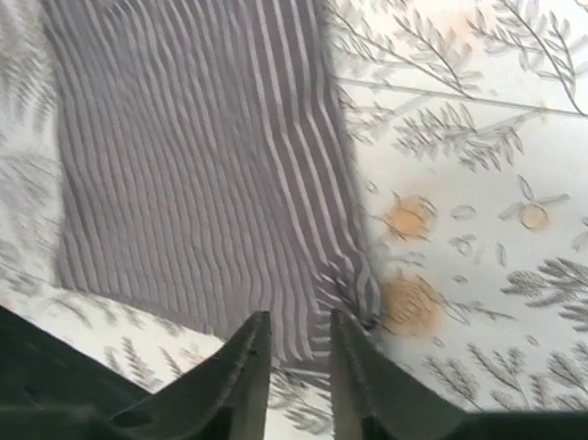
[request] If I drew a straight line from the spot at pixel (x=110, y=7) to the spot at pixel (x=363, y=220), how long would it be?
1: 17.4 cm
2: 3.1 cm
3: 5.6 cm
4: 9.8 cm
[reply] 1
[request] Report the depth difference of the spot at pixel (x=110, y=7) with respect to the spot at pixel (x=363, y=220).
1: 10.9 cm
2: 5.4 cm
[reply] 2
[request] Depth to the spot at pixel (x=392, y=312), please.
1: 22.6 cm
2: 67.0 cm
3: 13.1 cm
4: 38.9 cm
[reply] 1
